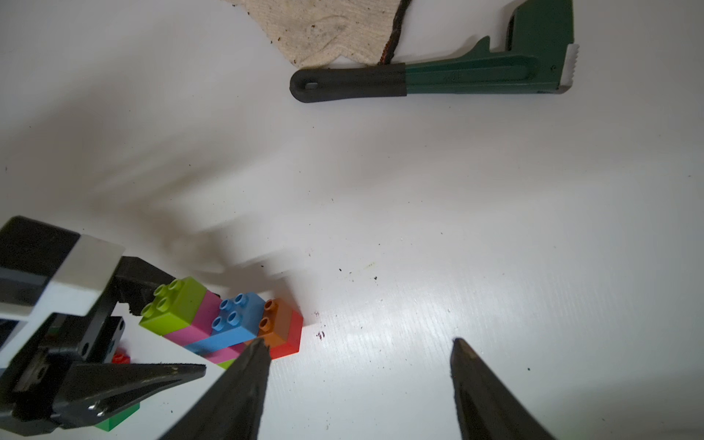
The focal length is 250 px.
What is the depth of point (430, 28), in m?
0.210
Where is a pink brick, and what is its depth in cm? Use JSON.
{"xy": [199, 330], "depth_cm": 19.8}
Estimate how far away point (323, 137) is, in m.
0.232
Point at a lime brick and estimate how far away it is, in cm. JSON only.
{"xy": [169, 312], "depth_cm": 18.6}
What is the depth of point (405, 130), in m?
0.218
